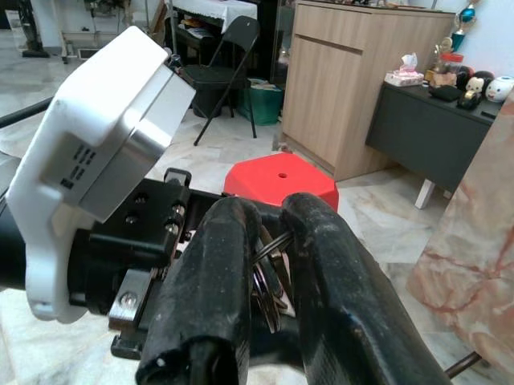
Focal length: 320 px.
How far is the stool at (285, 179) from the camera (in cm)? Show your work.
True size ≈ 31.0 cm
Endpoints: (227, 175), (334, 183)
Size in pixels = √((334 − 227)² + (183 − 175)²) = 107 px
Distance from the camera = focal length × true size ÷ size in pixels = 320 × 31.0 ÷ 107 = 92.7 cm
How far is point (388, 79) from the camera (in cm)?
141.1
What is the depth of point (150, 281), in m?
0.12
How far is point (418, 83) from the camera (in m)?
1.43
